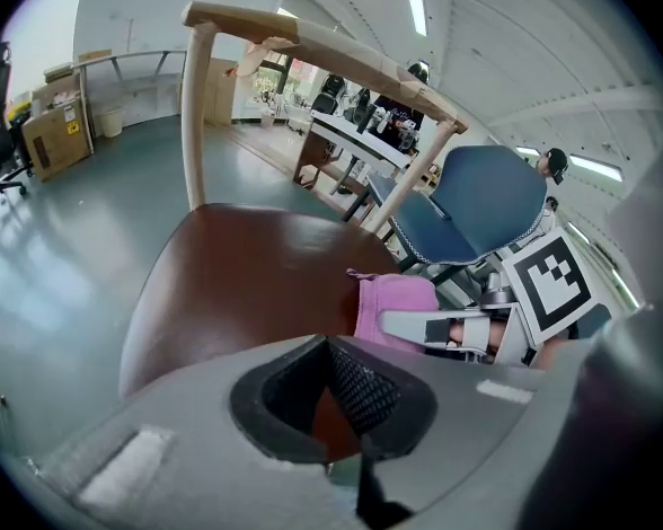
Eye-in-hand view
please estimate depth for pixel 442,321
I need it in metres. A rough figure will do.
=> 0.12
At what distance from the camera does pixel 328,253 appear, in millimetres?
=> 258
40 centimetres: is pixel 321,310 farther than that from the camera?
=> No
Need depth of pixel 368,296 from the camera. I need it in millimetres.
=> 193
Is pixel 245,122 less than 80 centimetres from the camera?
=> No
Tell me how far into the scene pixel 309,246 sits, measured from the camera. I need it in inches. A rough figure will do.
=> 10
